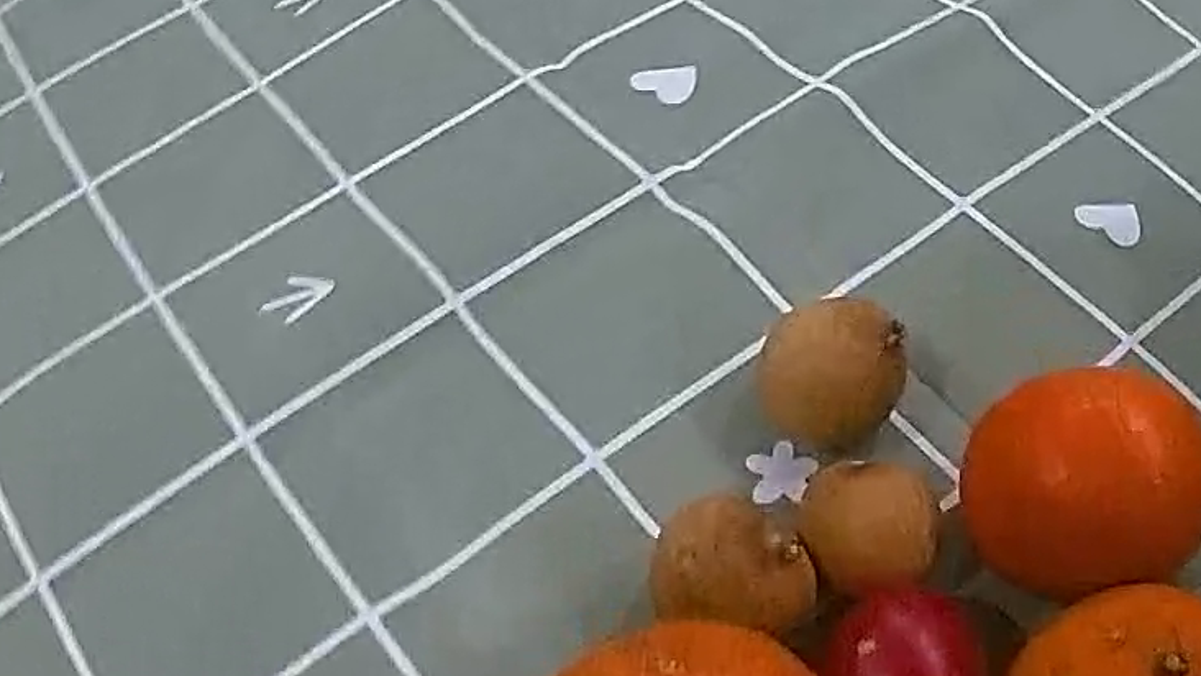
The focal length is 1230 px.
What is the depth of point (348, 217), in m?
0.255
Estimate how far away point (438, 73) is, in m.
0.279
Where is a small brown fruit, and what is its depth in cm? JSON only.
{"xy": [831, 369], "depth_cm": 21.0}
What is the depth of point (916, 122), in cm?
26.9
